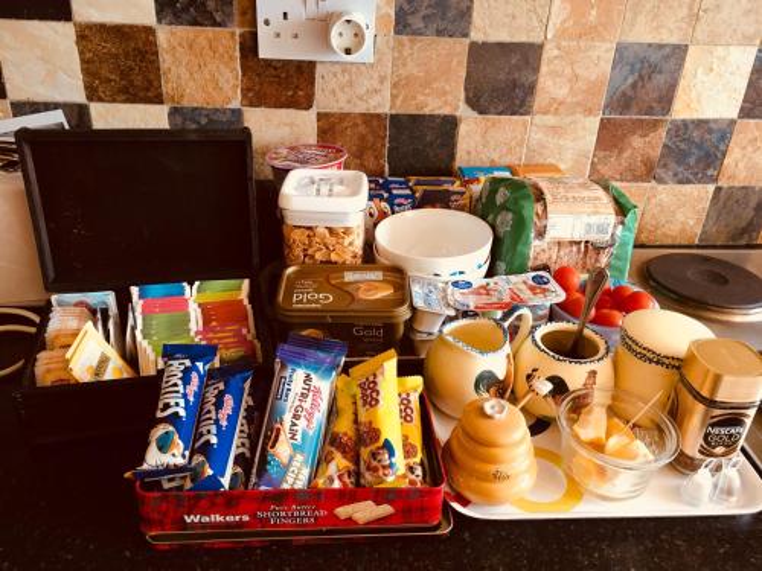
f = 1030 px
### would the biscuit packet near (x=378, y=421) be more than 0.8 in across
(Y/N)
Y

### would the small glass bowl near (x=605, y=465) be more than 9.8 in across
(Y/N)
N

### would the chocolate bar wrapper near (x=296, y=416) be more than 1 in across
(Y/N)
Y

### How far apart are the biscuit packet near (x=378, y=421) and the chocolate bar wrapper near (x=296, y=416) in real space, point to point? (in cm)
8

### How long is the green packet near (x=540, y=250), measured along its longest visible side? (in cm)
19

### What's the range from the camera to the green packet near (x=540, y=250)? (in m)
1.26

